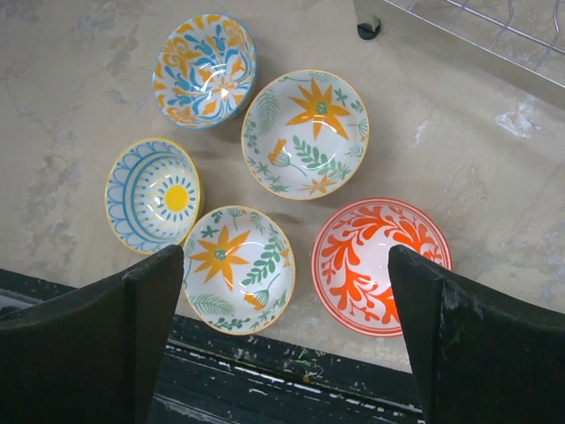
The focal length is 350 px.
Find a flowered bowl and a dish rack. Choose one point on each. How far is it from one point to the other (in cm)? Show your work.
Flowered bowl: pixel (240, 271), depth ≈ 37.5 cm
Dish rack: pixel (510, 39), depth ≈ 31.6 cm
Offset across the image ≈ 34.0 cm
Depth offset = 37.5 - 31.6 = 5.9 cm
Straight-line distance = sqrt(offset across the image^2 + depth offset^2) = sqrt(34.0^2 + 5.9^2) = 34.5 cm
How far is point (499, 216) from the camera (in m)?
0.311
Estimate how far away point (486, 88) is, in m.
0.320
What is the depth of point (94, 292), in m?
0.093
